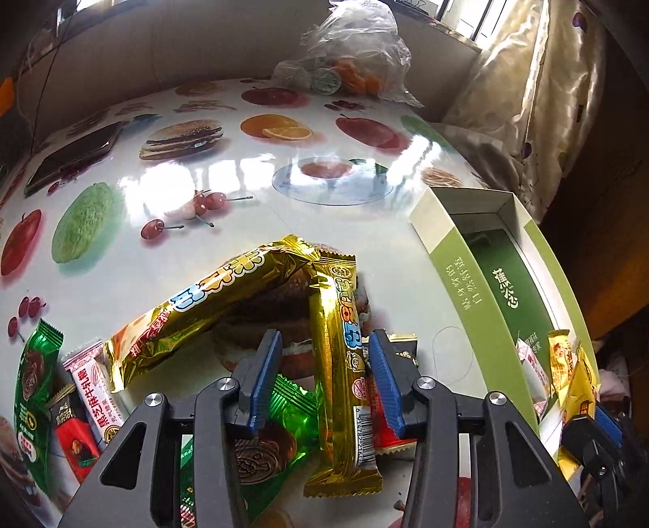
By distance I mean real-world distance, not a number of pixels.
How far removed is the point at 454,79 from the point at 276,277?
71.3 cm

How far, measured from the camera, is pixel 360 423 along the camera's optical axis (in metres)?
0.091

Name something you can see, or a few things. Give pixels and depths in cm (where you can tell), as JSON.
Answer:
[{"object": "green packet", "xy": [35, 390]}, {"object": "green wrapper", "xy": [264, 443], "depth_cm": 9.0}, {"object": "small red packet", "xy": [75, 435]}, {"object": "white-and-pink packet", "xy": [97, 394]}, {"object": "long gold bar", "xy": [341, 362], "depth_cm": 10.4}]

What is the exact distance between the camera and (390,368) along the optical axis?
85 millimetres

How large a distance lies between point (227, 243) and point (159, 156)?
140 millimetres

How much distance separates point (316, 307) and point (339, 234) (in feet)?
0.231

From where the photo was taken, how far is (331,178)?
0.205 m

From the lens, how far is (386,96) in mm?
322

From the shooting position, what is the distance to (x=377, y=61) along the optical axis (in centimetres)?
26.3

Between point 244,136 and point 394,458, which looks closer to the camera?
point 394,458

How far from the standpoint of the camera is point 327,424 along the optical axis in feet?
0.297

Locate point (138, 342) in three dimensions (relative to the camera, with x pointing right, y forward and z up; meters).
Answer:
(-0.086, 0.090, -0.032)

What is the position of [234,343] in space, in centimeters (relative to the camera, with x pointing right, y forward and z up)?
(-4.7, 12.3, -3.7)

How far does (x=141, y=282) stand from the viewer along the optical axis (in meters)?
0.127

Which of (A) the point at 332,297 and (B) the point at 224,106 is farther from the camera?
(B) the point at 224,106

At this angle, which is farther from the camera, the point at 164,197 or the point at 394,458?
the point at 164,197

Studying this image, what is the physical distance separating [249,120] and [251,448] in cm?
30.3

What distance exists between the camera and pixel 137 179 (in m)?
0.167
